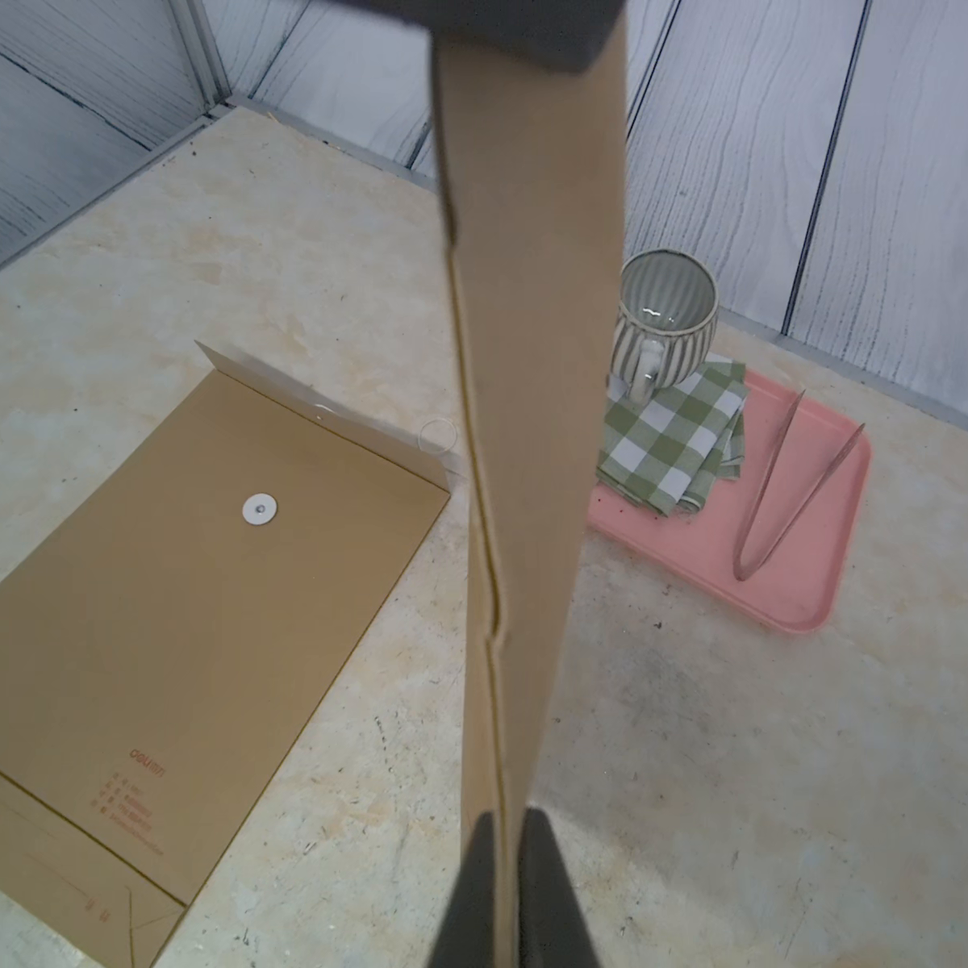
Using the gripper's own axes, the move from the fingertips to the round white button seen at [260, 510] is 20 centimetres to the left, 10 centimetres down and 31 centimetres forward.
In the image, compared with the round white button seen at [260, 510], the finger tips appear lower.
